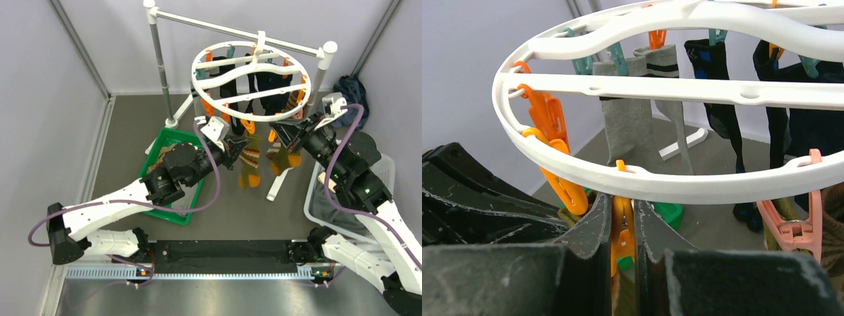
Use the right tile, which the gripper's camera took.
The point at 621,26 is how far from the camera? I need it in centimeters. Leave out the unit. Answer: 22.5
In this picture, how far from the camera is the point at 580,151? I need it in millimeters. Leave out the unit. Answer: 935
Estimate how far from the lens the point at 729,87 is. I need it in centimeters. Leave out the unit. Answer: 16.0
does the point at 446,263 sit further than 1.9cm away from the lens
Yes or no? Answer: Yes.
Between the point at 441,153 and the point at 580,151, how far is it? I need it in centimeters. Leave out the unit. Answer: 74.4
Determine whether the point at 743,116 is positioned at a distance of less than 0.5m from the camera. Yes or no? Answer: No.
